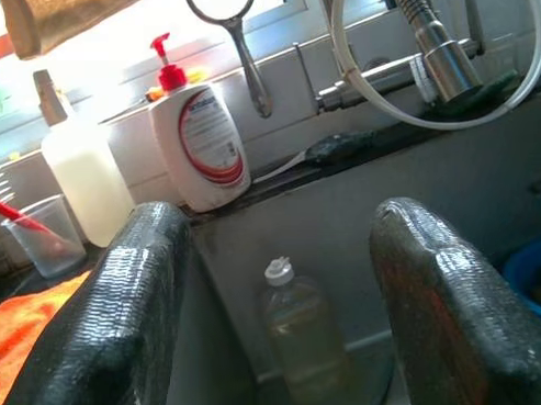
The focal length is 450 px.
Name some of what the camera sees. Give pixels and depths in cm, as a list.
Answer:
- bottle (301, 333): 46.3 cm

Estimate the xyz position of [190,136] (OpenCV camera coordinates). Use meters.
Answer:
(-0.085, -0.069, 0.454)

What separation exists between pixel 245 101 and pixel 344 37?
5.33 inches

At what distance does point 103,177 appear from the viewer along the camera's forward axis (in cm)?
48.1

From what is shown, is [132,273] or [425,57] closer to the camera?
[132,273]

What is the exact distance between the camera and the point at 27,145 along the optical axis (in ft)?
1.92

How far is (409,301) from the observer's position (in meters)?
0.08

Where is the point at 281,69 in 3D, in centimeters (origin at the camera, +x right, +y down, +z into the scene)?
(1.2, -15.5, 50.6)

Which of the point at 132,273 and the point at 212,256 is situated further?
the point at 212,256

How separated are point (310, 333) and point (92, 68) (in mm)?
440

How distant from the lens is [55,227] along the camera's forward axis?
461 mm

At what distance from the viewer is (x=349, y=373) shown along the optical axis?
0.49 metres

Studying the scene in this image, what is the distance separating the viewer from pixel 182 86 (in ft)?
1.51

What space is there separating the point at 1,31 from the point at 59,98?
0.12 metres

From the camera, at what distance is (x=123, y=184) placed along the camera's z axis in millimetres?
502

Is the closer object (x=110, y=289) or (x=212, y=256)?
(x=110, y=289)

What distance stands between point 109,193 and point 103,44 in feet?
0.73

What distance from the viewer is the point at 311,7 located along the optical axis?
1.837 feet
